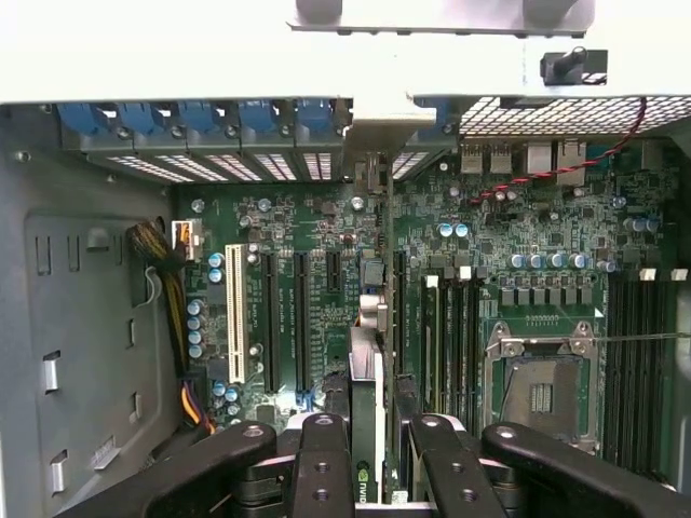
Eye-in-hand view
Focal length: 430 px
Any motherboard in view? (yes/no) Yes
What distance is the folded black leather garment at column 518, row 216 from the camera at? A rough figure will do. Not in frame
Estimate depth: the CPU socket. A rough figure will do. 28 centimetres
